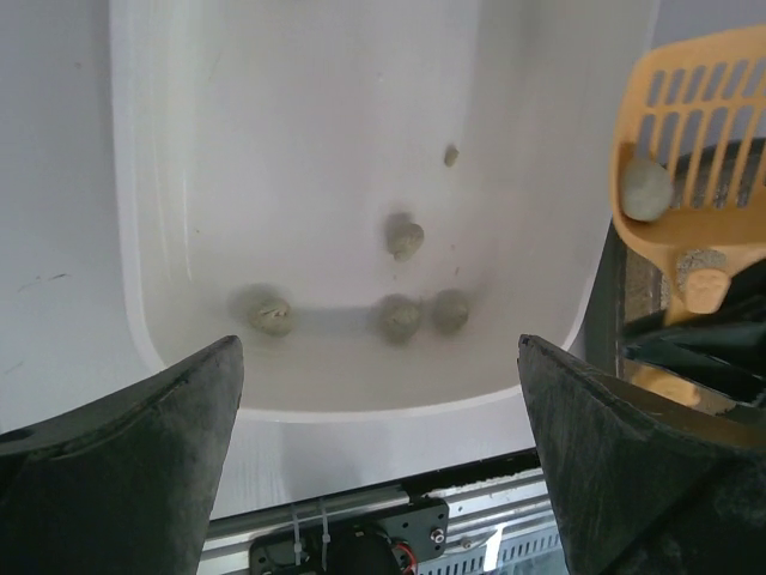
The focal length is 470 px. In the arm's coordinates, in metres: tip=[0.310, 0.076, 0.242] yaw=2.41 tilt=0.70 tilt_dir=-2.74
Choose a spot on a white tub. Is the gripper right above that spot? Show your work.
White tub: pixel (280, 125)
Going straight down, the gripper lands at: (281, 243)
Gap right in the image ~ 0.004 m
Gap up in the image ~ 0.085 m
Image right, in the arm's axes = (cos(yaw), sin(yaw)) = (cos(2.41), sin(2.41)) = (-0.744, 0.668)
Image up, in the arm's axes = (-sin(yaw), cos(yaw)) = (-0.668, -0.744)
Move = gap right * image right + gap up * image up = 0.004 * (-0.744, 0.668) + 0.085 * (-0.668, -0.744) = (-0.060, -0.061) m
New position = tip + move = (0.310, 0.076) + (-0.060, -0.061) = (0.250, 0.015) m
Length of the move = sqrt((-0.060)**2 + (-0.061)**2) = 0.086 m
Lined up (within 0.02 m)? 0.086 >= 0.02, so no
